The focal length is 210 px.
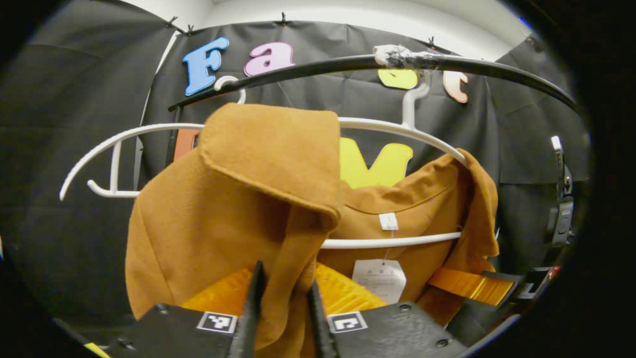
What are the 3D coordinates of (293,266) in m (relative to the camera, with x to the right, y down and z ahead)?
(-0.011, 0.048, 0.090)

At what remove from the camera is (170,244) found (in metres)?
0.085

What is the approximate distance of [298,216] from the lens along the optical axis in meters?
0.091

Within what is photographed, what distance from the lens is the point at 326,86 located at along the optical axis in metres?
0.685

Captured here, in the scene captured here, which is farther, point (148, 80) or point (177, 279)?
point (148, 80)

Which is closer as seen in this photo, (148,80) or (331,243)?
(331,243)

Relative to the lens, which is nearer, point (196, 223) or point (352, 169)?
point (196, 223)

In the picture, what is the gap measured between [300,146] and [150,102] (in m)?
1.012

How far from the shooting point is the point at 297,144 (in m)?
0.085

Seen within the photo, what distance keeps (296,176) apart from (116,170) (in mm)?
169

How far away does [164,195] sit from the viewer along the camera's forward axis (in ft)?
0.291

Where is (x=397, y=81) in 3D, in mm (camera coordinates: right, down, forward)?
(329, -425, 674)

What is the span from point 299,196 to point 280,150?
23mm

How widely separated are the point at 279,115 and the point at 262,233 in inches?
2.90

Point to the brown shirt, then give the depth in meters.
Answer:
(236, 208), 0.102 meters

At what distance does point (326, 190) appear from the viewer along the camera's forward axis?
0.079 metres

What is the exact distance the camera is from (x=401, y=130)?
0.130 meters

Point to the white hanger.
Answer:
(382, 125)

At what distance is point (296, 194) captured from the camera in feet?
0.239
